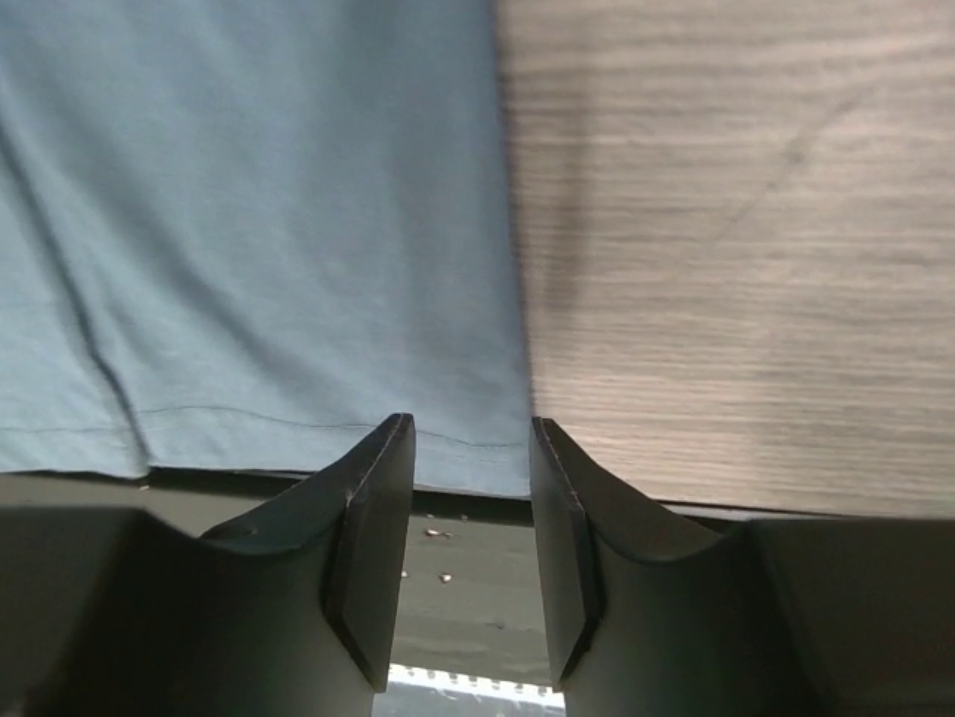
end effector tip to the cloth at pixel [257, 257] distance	7.9 cm.
